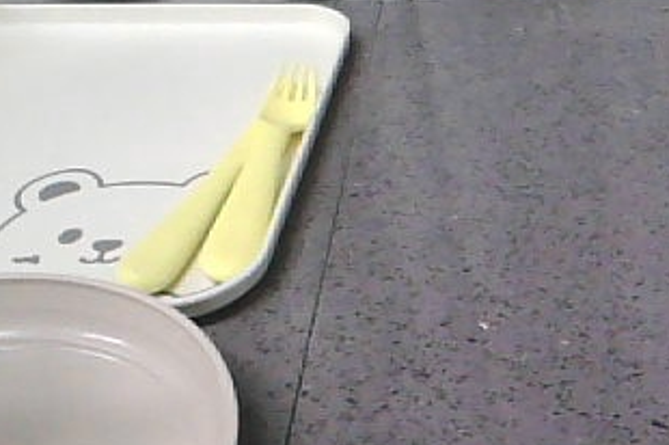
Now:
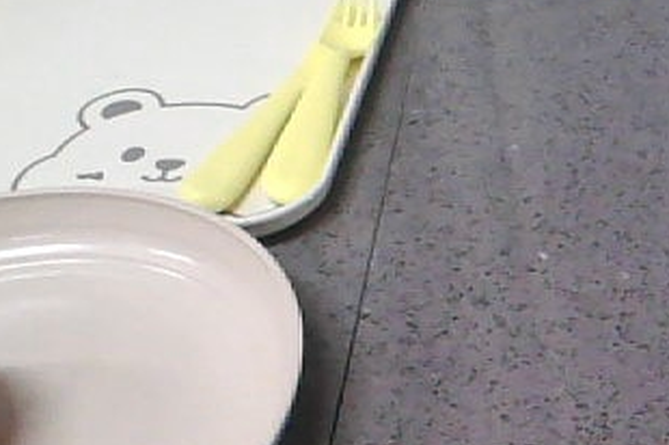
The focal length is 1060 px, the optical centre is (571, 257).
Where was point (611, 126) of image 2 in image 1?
[550, 193]
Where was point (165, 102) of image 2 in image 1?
[103, 182]
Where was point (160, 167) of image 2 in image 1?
[98, 248]
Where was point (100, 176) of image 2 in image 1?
[36, 259]
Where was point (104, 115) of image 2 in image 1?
[41, 197]
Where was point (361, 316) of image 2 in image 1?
[300, 393]
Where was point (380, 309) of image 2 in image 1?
[320, 386]
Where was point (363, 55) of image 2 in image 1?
[303, 129]
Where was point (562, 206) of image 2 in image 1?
[502, 275]
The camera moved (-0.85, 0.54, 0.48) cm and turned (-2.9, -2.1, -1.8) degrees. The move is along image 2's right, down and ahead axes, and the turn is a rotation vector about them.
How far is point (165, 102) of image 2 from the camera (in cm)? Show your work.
In image 1: (103, 182)
Lens distortion: small
With the camera's turn undone = (103, 182) rotated by (2.9, 2.1, 1.8) degrees = (150, 115)
Shift in x = 150 − 165 = -15 px
Pixels from centre = 150 − 571 = -421 px
Depth = (focal length × move right − pixels from centre × move ahead) ÷ shift = (1060 × (-0.85) − (-421) × 0.48) ÷ (-15) = (-901 − (-202.08)) ÷ (-15) = -698.92 ÷ (-15) = 46.6 cm
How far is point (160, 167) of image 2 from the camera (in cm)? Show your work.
In image 1: (98, 248)
Lens distortion: small
With the camera's turn undone = (98, 248) rotated by (2.9, 2.1, 1.8) degrees = (144, 181)
Shift in x = 144 − 160 = -16 px
Pixels from centre = 144 − 571 = -427 px
Depth = (focal length × move right − pixels from centre × move ahead) ÷ shift = (1060 × (-0.85) − (-427) × 0.48) ÷ (-16) = (-901 − (-204.96)) ÷ (-16) = -696.04 ÷ (-16) = 43.5 cm
